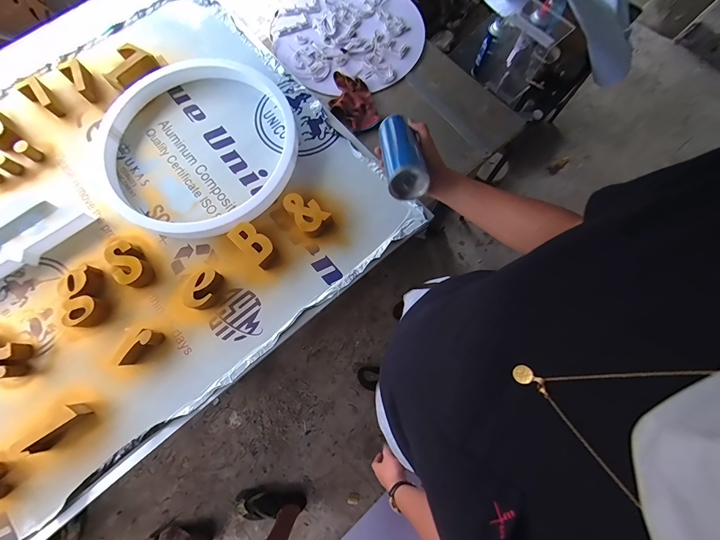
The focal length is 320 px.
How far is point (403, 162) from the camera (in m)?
0.514
